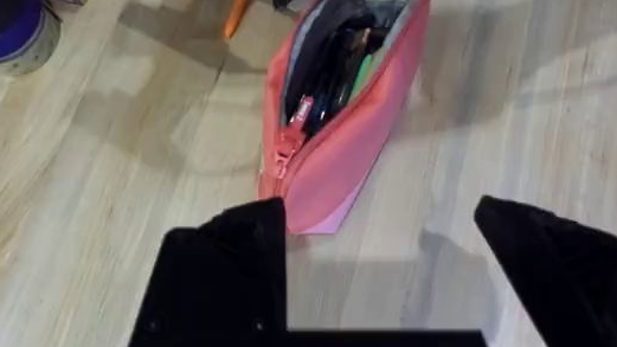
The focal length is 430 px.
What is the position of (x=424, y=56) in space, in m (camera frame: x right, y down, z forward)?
(0.112, -0.113, 0.426)

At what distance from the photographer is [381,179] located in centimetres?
39.5

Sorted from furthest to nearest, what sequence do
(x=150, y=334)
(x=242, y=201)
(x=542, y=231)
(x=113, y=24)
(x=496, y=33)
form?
(x=113, y=24) > (x=496, y=33) > (x=242, y=201) > (x=542, y=231) > (x=150, y=334)

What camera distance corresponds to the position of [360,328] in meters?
0.361

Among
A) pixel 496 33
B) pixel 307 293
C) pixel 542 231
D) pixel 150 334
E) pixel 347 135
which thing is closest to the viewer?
pixel 150 334

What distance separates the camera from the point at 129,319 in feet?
1.231

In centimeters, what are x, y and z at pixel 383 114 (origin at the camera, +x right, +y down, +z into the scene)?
(5.6, -4.4, 32.9)

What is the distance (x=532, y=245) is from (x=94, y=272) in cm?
37.3

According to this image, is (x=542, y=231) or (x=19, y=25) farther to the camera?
(x=19, y=25)

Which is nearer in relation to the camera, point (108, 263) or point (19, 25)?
point (108, 263)

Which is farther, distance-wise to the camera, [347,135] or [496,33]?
[496,33]

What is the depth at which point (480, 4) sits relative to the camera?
17.22 inches

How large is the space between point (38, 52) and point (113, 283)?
10.39 inches

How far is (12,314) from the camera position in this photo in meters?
0.384

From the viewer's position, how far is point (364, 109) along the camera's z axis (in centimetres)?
32.0

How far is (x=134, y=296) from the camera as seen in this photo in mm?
380

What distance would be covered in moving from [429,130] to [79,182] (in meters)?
0.342

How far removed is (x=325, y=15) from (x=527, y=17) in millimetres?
205

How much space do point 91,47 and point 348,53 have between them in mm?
282

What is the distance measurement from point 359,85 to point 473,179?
0.130 meters

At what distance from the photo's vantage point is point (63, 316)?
0.380 m

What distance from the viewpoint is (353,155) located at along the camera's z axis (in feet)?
1.085

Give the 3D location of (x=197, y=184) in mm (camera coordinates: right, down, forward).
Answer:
(-107, 10, 407)
